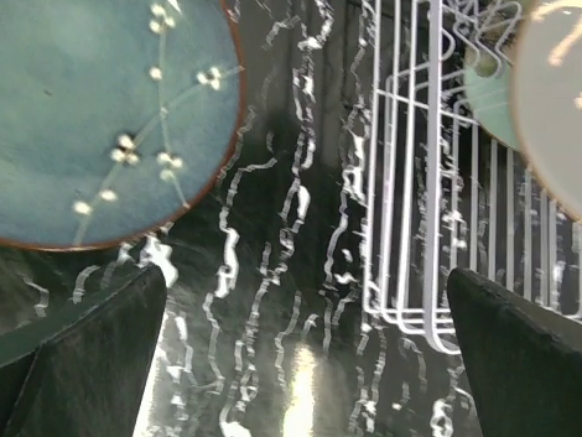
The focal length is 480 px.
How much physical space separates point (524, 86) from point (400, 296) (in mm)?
229

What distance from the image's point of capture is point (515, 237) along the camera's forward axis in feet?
1.771

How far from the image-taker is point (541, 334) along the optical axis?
0.089 metres

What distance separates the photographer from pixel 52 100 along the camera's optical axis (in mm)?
283

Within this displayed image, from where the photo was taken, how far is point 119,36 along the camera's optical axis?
0.300 m

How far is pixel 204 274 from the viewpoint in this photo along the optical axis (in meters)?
0.362

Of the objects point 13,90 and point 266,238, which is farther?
point 266,238

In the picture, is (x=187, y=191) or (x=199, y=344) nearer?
(x=187, y=191)

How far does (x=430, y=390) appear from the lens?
461mm

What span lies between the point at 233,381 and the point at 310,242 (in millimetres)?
126

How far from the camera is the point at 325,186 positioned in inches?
16.46

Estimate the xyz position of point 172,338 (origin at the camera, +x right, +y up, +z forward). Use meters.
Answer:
(-0.084, -0.085, 0.347)

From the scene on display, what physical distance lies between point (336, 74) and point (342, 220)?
13.2 cm

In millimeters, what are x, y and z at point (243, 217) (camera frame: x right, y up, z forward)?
(-37, 1, 380)

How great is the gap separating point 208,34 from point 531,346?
0.286 meters

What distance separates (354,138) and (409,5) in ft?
0.532

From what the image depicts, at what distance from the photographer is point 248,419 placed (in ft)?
1.215

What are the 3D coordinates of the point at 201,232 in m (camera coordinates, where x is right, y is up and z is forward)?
(-0.066, -0.010, 0.362)

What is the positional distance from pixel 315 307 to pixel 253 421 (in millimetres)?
101

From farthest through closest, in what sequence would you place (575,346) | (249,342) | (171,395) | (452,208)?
(452,208) > (249,342) > (171,395) > (575,346)

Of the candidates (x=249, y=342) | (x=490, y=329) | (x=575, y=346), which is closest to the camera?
(x=575, y=346)

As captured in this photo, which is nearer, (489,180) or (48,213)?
(48,213)

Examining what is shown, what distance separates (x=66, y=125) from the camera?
0.939 ft
